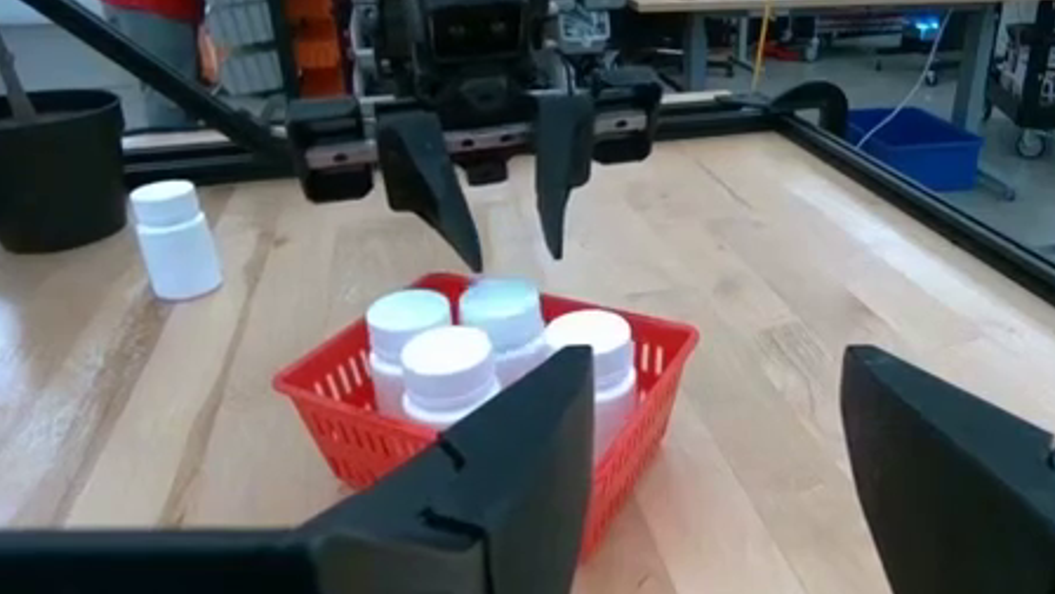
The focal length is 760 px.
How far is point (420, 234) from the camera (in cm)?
57.4
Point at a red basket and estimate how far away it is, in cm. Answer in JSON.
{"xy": [368, 441], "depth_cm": 30.2}
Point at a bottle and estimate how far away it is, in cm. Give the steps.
Position in the image: (175, 239)
Opposite edges: (158, 181), (193, 299)
Span in the image = sqrt((193 - 158)**2 + (299 - 181)**2) = 123 px
True span ~ 7.7 cm
Distance = focal length * true span / span in the image = 760 * 7.7 / 123 = 47.6 cm
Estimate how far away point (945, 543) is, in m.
0.076
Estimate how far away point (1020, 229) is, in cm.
256.2
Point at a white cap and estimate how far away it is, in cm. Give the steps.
Position in the image: (500, 309)
Opposite edges: (460, 314), (540, 314)
Span in the image = 540 - 460 = 80 px
True span ~ 3.5 cm
Distance = focal length * true span / span in the image = 760 * 3.5 / 80 = 33.2 cm
